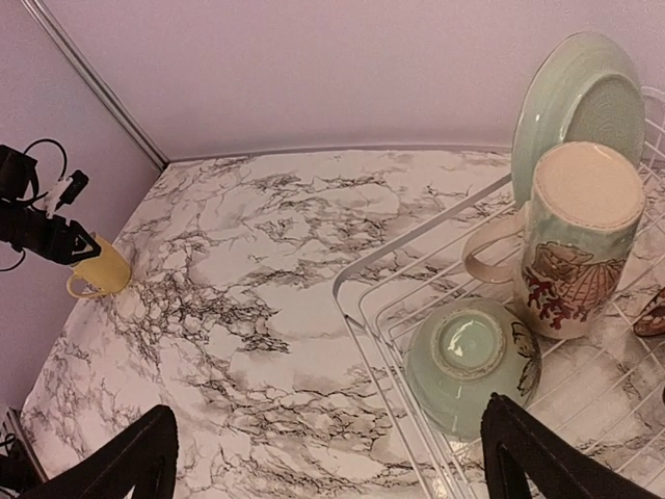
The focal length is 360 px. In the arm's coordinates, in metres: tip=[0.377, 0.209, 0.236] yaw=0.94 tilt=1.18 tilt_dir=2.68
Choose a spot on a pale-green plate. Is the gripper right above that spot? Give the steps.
Pale-green plate: at (581, 105)
Going straight down, the gripper lands at: (425, 467)
Gap right in the picture ≈ 0.183 m
Gap up in the picture ≈ 0.190 m
Picture right, in the arm's axes = (cos(yaw), sin(yaw)) = (cos(0.94), sin(0.94)) = (0.590, 0.808)
Picture up, in the arm's axes = (-sin(yaw), cos(yaw)) = (-0.808, 0.590)
Move = gap right × picture right + gap up × picture up = 0.183 × (0.590, 0.808) + 0.190 × (-0.808, 0.590) = (-0.046, 0.260) m
New position = tip + move = (0.377, 0.209) + (-0.046, 0.260) = (0.331, 0.469) m
Length of the move = √((-0.046)² + 0.260²) = 0.264 m
Lined up (within 0.02 m)? 0.264 ≥ 0.02, so no
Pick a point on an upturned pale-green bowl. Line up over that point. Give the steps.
Upturned pale-green bowl: at (469, 369)
Going straight down, the gripper lands at: (425, 467)
Gap right in the picture ≈ 0.046 m
Gap up in the picture ≈ 0.056 m
Picture right, in the arm's axes = (cos(yaw), sin(yaw)) = (cos(0.94), sin(0.94)) = (0.590, 0.808)
Picture up, in the arm's axes = (-sin(yaw), cos(yaw)) = (-0.808, 0.590)
Move = gap right × picture right + gap up × picture up = 0.046 × (0.590, 0.808) + 0.056 × (-0.808, 0.590) = (-0.018, 0.070) m
New position = tip + move = (0.377, 0.209) + (-0.018, 0.070) = (0.359, 0.279) m
Length of the move = √((-0.018)² + 0.070²) = 0.072 m
Lined up before the move (within 0.02 m)? 0.072 ≥ 0.02, so no
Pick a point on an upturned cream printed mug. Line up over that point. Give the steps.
Upturned cream printed mug: at (577, 250)
Going straight down, the gripper lands at: (425, 467)
Gap right in the picture ≈ 0.125 m
Gap up in the picture ≈ 0.087 m
Picture right, in the arm's axes = (cos(yaw), sin(yaw)) = (cos(0.94), sin(0.94)) = (0.590, 0.808)
Picture up, in the arm's axes = (-sin(yaw), cos(yaw)) = (-0.808, 0.590)
Move = gap right × picture right + gap up × picture up = 0.125 × (0.590, 0.808) + 0.087 × (-0.808, 0.590) = (0.003, 0.152) m
New position = tip + move = (0.377, 0.209) + (0.003, 0.152) = (0.380, 0.361) m
Length of the move = √(0.003² + 0.152²) = 0.152 m
Lined up before the move (within 0.02 m)? 0.152 ≥ 0.02, so no
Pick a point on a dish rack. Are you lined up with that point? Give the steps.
Dish rack: at (358, 270)
Going straight down, the gripper lands at: (425, 467)
Gap right in the picture ≈ -0.047 m
Gap up in the picture ≈ 0.218 m
Picture right, in the arm's axes = (cos(yaw), sin(yaw)) = (cos(0.94), sin(0.94)) = (0.590, 0.808)
Picture up, in the arm's axes = (-sin(yaw), cos(yaw)) = (-0.808, 0.590)
Move = gap right × picture right + gap up × picture up = -0.047 × (0.590, 0.808) + 0.218 × (-0.808, 0.590) = (-0.204, 0.091) m
New position = tip + move = (0.377, 0.209) + (-0.204, 0.091) = (0.173, 0.300) m
Length of the move = √((-0.204)² + 0.091²) = 0.223 m
Lined up (within 0.02 m)? 0.223 ≥ 0.02, so no
